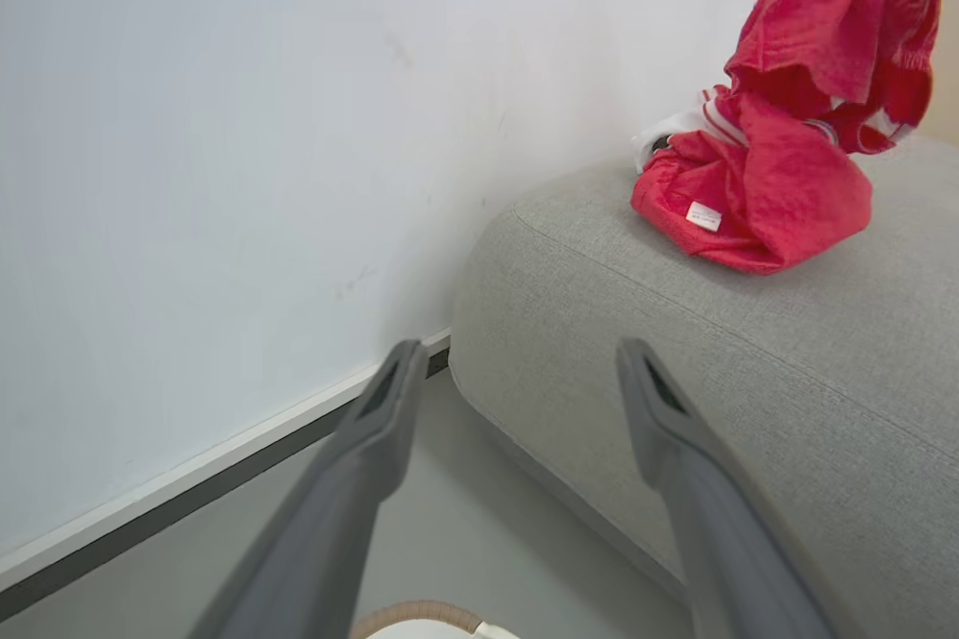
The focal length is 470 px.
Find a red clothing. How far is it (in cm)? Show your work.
Position in the image: (826, 96)
Opposite edges: (737, 49), (885, 149)
Size in pixels = sqrt((885 - 737)^2 + (149 - 49)^2) = 179 px
True size ≈ 13.5 cm
Distance from the camera = focal length * true size / size in pixels = 470 * 13.5 / 179 = 35.4 cm
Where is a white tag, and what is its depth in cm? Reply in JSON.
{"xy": [702, 214], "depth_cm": 37.6}
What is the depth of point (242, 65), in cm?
34.0
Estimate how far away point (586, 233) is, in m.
0.407
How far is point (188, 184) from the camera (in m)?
0.351
